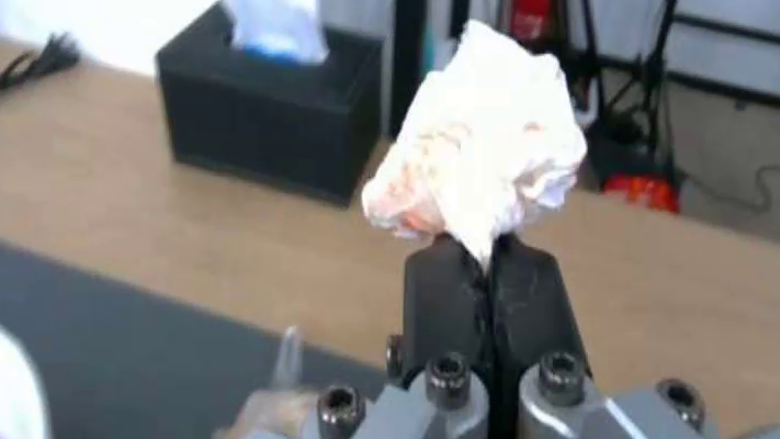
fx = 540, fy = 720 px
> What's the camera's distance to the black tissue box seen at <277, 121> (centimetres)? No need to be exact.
50cm.
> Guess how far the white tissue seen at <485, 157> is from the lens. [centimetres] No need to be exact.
12cm.
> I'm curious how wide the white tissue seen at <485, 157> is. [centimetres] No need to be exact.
4cm.
